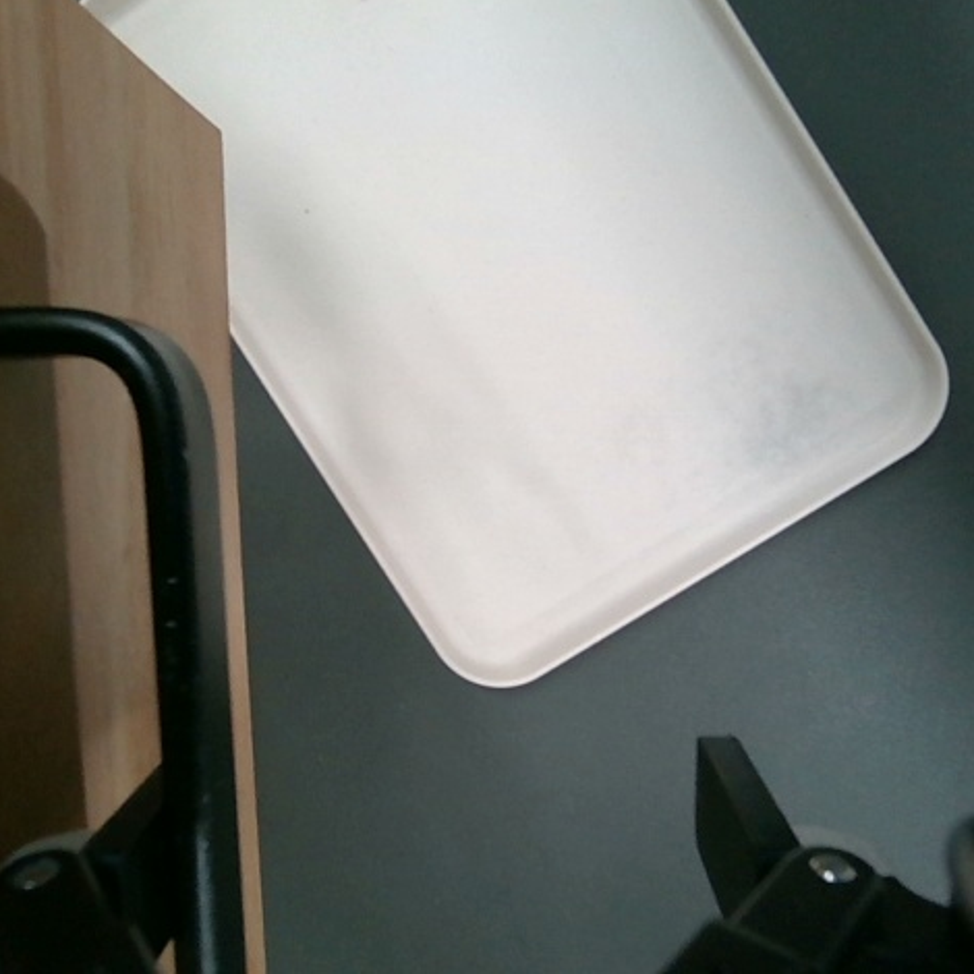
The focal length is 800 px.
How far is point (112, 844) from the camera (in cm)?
10.8
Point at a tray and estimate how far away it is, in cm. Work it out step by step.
Position in the image: (579, 326)
Endpoints: (257, 370), (759, 62)
Size in pixels = sqrt((759 - 257)**2 + (370 - 62)**2) = 589 px
True size ~ 26.8 cm
Depth = focal length * true size / size in pixels = 800 * 26.8 / 589 = 36.4 cm
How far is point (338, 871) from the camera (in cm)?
40.6
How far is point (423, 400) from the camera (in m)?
0.378
